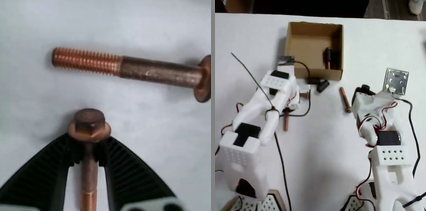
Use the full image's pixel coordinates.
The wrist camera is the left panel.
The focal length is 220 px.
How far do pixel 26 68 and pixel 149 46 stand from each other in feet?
0.190

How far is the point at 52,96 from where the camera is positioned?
11.1 cm

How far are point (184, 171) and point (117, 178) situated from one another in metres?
0.057

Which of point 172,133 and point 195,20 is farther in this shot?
point 172,133

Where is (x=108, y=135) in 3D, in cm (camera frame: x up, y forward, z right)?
(-1.4, 10.7, 0.1)

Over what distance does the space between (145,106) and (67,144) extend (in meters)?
0.043

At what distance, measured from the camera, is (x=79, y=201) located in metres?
0.137

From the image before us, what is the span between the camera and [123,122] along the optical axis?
0.117m

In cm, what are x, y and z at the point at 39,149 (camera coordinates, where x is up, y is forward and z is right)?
(-2.4, 12.2, -3.6)

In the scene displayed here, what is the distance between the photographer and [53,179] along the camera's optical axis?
3.58 inches

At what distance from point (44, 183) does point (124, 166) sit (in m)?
0.034

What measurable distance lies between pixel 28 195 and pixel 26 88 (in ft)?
0.165

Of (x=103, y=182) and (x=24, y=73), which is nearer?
(x=24, y=73)

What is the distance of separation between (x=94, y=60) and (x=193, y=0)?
0.049m

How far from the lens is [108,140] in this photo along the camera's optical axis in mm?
111

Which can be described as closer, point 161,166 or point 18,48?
point 18,48

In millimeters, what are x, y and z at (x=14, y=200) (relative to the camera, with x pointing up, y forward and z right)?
(-34, 80, -32)

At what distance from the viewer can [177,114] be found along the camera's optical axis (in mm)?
116

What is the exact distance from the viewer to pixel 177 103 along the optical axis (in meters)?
0.114

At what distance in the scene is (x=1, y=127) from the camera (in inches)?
4.59

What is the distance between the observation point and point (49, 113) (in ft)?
0.375
